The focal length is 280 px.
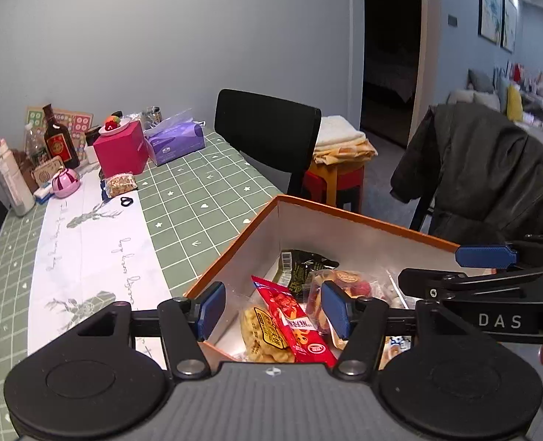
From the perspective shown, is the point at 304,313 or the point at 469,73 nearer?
the point at 304,313

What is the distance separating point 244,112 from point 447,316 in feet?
2.59

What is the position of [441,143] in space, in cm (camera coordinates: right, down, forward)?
(42.5, -19.3, 57.8)

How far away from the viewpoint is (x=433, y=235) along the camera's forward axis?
1.897 ft

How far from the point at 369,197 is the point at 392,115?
5.332 ft

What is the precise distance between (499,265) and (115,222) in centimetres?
62.8

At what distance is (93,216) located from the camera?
1.785 ft

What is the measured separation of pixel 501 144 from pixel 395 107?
9.610 ft

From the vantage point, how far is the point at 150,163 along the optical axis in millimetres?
716

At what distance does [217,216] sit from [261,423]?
0.49 meters

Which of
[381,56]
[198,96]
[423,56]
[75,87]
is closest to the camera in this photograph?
[75,87]

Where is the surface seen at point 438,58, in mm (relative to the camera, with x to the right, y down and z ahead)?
(1303, -1272, 1587)

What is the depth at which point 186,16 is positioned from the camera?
0.73 metres

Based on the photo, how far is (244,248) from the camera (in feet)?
1.04

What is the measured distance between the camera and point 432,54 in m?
1.59

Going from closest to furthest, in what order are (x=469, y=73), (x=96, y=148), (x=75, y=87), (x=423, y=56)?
(x=96, y=148) < (x=75, y=87) < (x=423, y=56) < (x=469, y=73)

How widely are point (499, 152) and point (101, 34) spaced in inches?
46.57

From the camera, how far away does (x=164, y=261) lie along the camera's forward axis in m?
0.43

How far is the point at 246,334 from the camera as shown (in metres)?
0.26

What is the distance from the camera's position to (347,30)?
1.06 m

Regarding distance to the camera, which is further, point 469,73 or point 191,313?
point 469,73

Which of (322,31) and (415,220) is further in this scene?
(322,31)

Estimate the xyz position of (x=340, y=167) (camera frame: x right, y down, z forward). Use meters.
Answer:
(0.257, -0.199, 0.996)
